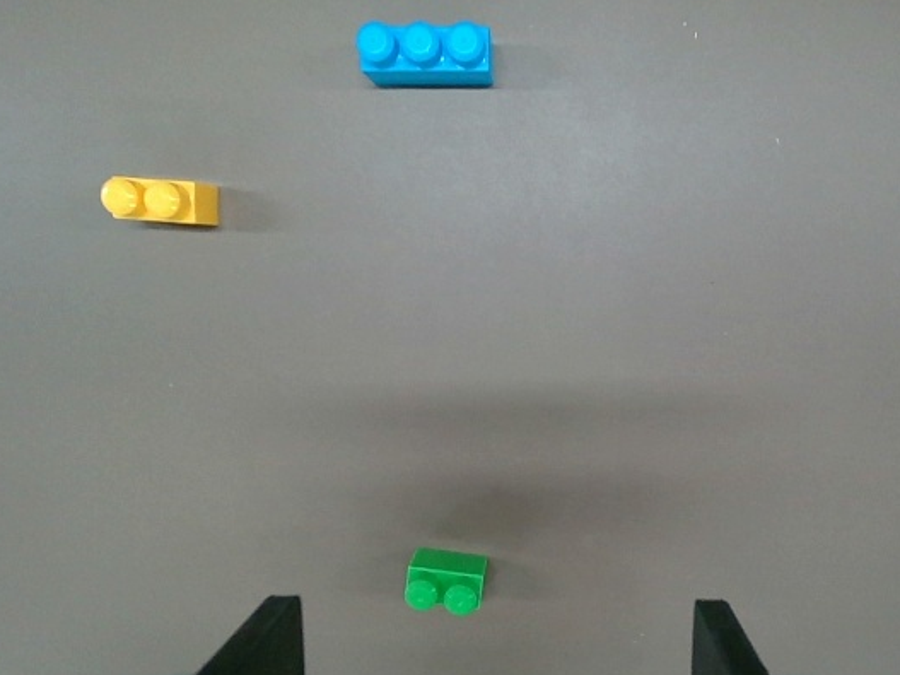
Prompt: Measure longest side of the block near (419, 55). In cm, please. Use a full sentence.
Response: A ruler laid along the block near (419, 55) would read about 9.3 cm.

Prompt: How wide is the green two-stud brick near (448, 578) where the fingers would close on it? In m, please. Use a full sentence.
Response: The span of the green two-stud brick near (448, 578) from edge to edge is 0.062 m.

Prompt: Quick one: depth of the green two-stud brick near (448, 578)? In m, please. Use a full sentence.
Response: From the lens, the green two-stud brick near (448, 578) is about 0.537 m away.

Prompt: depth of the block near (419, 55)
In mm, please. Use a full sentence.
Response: The z-distance from the camera to the block near (419, 55) is 465 mm.

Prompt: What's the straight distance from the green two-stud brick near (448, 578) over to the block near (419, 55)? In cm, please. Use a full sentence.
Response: From the green two-stud brick near (448, 578) to the block near (419, 55) it is 39.9 cm.

